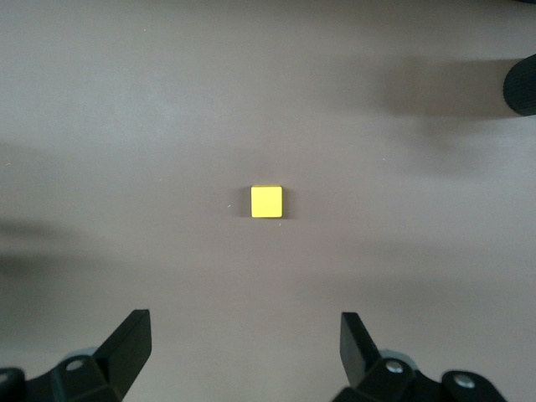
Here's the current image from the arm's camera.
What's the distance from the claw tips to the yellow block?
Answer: 14.7 in
